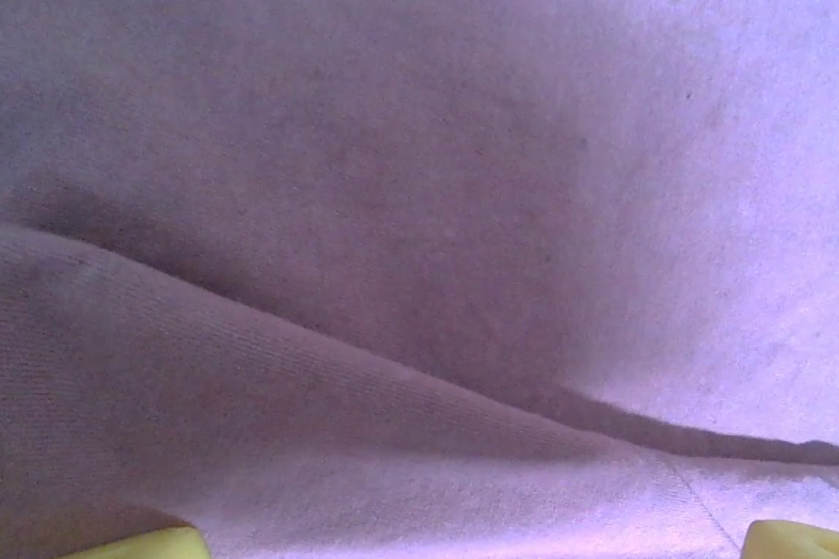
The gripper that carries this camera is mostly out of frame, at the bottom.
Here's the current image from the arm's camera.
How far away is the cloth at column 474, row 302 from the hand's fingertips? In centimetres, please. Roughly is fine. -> about 4 cm
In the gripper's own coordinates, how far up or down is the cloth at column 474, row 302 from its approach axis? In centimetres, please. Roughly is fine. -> up: 3 cm
